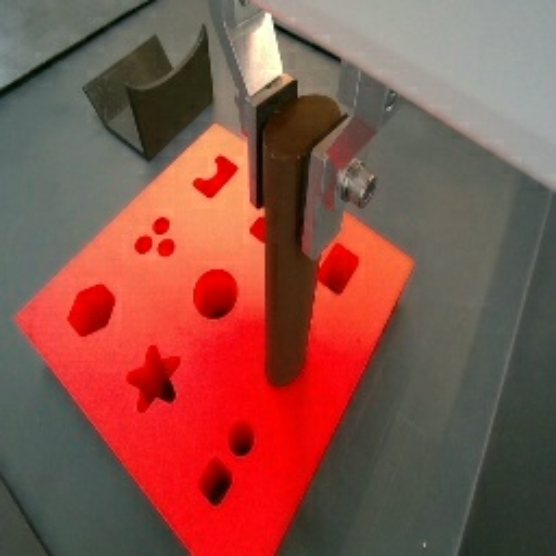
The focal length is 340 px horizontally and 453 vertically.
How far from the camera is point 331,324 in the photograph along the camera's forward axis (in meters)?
0.26

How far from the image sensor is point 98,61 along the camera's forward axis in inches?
19.72

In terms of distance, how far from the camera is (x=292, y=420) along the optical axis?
0.23 m

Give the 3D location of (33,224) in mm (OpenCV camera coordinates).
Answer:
(-257, -45, 364)

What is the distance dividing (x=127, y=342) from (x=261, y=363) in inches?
3.97

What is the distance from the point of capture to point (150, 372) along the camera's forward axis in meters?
0.25

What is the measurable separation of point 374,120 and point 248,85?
0.05 metres

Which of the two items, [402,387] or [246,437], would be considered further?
[402,387]

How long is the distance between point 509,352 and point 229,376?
25.5cm

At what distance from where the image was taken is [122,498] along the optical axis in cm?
25.0

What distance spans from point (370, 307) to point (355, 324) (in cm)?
1.8

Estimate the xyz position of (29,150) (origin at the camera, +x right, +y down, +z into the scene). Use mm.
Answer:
(-299, -120, 416)

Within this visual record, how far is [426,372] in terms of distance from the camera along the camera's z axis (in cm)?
29.8

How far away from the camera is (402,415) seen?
0.28 metres

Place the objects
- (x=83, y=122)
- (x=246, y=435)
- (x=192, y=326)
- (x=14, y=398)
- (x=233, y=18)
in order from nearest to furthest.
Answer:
(x=233, y=18) → (x=246, y=435) → (x=192, y=326) → (x=14, y=398) → (x=83, y=122)

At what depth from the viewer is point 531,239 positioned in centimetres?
36.4

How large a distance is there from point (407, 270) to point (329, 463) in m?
0.13

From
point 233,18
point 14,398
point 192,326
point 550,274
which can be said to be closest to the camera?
point 233,18

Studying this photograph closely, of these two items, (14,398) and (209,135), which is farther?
(209,135)

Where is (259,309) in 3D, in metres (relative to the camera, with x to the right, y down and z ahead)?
(-0.009, 0.017, 0.265)

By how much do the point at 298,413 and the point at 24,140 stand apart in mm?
431

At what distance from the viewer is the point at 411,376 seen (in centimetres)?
29.5

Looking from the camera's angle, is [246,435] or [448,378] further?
[448,378]
